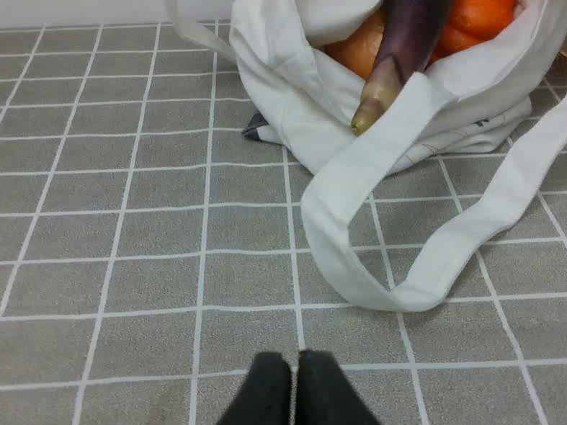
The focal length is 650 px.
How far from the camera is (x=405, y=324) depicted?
30.5cm

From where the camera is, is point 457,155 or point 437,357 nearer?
point 437,357

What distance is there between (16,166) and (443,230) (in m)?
0.262

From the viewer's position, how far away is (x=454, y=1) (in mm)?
429

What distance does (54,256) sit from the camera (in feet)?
1.133

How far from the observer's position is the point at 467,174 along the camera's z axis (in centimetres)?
39.6

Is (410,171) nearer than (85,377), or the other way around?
(85,377)

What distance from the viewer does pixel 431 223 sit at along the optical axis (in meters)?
0.363

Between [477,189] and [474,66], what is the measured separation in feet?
0.238

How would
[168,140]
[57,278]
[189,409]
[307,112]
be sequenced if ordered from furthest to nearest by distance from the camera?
[168,140]
[307,112]
[57,278]
[189,409]

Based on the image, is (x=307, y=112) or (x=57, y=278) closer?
(x=57, y=278)

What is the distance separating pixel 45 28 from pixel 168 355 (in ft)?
1.239

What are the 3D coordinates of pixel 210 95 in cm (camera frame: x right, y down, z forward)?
(-5.2, -8.4, 47.1)

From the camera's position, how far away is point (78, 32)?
21.83 inches

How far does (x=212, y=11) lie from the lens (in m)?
0.579

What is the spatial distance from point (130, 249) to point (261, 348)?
0.099m

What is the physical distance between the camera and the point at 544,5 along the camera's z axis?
37.8 cm

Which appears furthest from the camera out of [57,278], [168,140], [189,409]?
[168,140]

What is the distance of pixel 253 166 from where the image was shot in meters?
0.404

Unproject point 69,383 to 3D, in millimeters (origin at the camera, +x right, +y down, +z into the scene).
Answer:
(-94, 75, 283)

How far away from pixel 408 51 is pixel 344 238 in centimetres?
15.4

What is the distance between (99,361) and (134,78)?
26.2 centimetres

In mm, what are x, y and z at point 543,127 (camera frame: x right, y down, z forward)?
(142, -47, 361)
